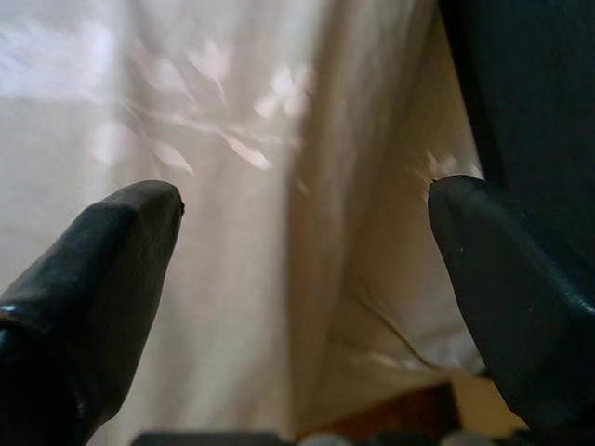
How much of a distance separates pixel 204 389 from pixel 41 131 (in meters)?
0.128

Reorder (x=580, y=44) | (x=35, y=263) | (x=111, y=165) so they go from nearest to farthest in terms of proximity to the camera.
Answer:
(x=35, y=263), (x=111, y=165), (x=580, y=44)

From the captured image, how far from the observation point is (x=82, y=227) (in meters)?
0.067

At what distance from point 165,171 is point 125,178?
17 mm

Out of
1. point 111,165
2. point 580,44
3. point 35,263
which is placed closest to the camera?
point 35,263

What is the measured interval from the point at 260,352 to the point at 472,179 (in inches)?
4.40

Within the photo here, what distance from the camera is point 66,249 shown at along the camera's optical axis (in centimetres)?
6.2

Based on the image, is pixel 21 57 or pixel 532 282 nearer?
pixel 532 282

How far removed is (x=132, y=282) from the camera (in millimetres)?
69

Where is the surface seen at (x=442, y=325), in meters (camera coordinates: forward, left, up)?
(0.365, -0.144, -0.105)

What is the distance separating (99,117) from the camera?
0.165 m

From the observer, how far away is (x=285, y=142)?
7.35 inches

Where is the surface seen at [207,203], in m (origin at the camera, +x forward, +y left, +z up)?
(0.168, 0.040, 0.007)

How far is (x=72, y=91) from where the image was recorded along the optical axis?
6.52 inches

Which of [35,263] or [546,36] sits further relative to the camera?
[546,36]

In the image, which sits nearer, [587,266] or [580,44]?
[587,266]

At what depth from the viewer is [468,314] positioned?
8.3cm

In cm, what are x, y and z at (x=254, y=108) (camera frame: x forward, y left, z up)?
(18.7, 2.1, 5.5)

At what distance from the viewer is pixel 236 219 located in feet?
0.553

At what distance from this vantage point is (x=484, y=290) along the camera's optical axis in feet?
0.253

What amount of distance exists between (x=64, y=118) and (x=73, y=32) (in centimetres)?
4.5

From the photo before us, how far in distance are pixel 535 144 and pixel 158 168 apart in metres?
0.374

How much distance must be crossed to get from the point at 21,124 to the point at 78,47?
0.044 m
